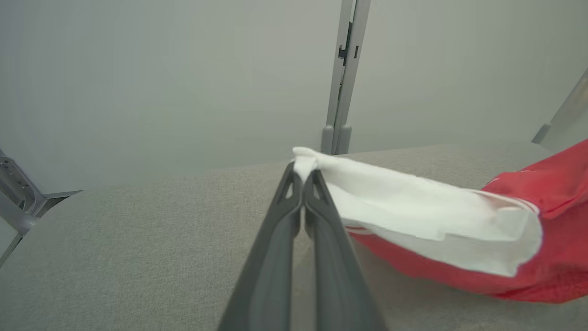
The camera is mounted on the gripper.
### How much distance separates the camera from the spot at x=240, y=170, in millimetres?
~417 mm

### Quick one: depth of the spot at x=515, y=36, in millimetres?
~705 mm

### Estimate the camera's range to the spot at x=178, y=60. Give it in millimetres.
~583 mm

